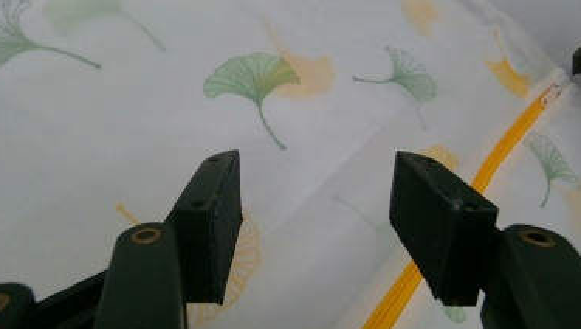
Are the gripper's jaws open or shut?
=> Open
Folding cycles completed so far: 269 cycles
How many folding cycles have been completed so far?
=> 269 folding cycles have been completed so far.
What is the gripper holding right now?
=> Nothing
What depth does the camera see the point at (485, 11) at? Roughly is fine. Say it as you would aloud.
=> Thirty centimetres.
please estimate depth for the zipper seen at (398, 297)
Roughly is fine. Say it as you would aloud.
=> Seventeen centimetres.
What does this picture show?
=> A black two-fingered gripper is above white fabric printed with green and yellow ginkgo leaves, with a yellow-orange zipper running along the right side.
